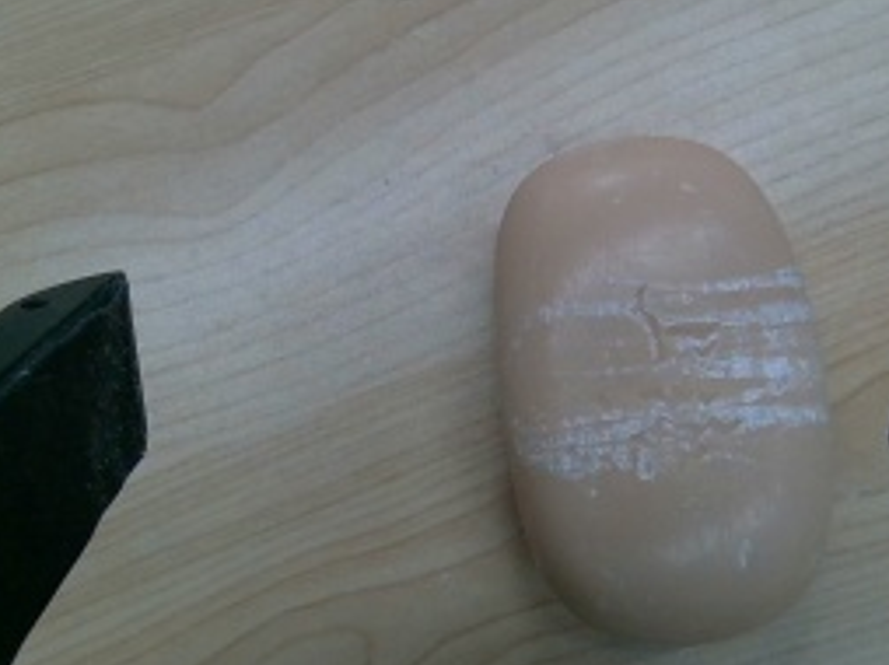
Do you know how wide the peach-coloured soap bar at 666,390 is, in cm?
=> 5.5
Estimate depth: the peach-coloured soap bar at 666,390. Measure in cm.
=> 12.9
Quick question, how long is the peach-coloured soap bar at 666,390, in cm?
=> 9.0
